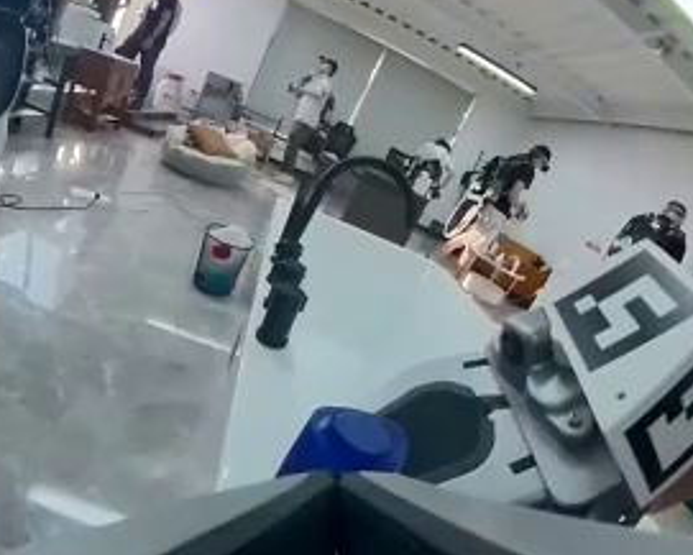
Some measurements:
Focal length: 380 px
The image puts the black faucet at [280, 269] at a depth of 24 inches.
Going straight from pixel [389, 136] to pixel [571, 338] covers 206 inches.
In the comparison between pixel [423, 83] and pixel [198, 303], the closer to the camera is pixel [198, 303].
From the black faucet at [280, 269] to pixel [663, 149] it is 195 inches.
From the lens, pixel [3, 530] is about 21 inches away.
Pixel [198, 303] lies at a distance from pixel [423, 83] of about 178 inches.
